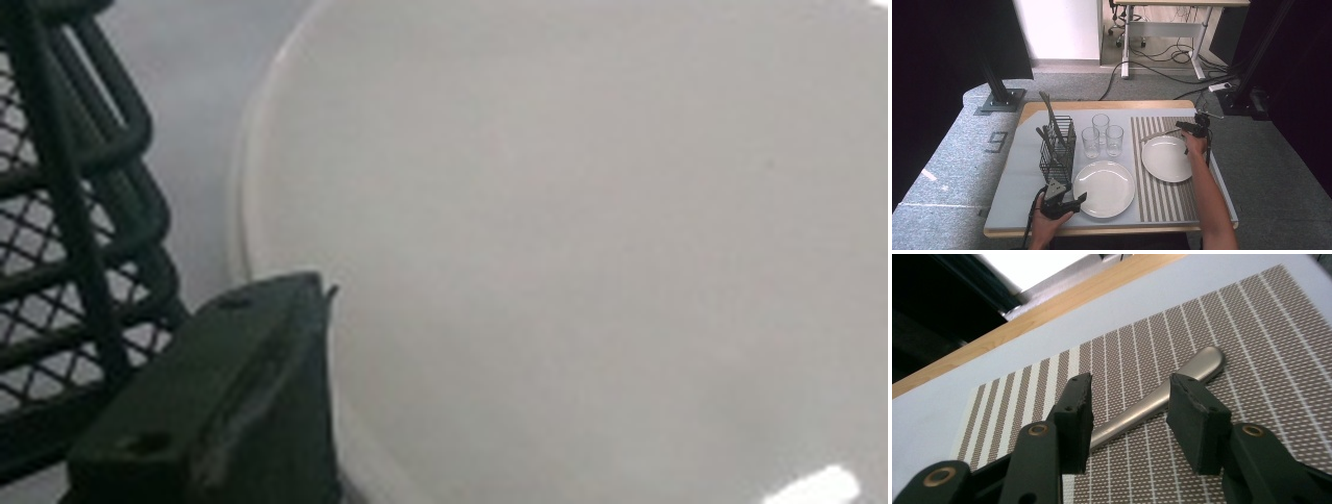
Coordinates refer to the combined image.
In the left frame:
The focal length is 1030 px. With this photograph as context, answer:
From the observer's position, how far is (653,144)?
19.5 centimetres

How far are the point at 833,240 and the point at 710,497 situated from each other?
6.4cm

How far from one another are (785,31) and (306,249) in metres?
0.124

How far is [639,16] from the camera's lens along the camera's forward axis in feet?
0.703

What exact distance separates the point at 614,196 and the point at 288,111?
5.9 centimetres

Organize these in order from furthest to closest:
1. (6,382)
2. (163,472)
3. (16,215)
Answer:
(16,215) > (6,382) > (163,472)

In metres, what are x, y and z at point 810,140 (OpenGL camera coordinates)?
(0.073, 0.022, -0.201)

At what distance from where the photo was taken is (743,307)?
16.8 centimetres

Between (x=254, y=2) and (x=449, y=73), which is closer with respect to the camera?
(x=449, y=73)

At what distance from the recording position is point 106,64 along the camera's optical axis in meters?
0.103

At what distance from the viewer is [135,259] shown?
0.102m

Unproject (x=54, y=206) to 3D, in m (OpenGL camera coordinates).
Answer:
(-0.033, 0.004, -0.094)

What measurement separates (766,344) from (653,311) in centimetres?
1.9

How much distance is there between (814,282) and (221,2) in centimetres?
13.1

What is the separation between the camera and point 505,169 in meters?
0.184

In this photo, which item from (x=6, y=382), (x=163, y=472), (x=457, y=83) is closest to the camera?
(x=163, y=472)

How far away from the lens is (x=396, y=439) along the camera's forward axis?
0.139 meters

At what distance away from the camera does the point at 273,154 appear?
0.155 m

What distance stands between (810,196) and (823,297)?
2.6 cm

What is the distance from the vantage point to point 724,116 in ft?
0.666

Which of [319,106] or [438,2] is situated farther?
[438,2]

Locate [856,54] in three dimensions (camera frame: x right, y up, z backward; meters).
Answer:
(0.089, 0.043, -0.218)

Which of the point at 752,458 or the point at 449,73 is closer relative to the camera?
the point at 752,458
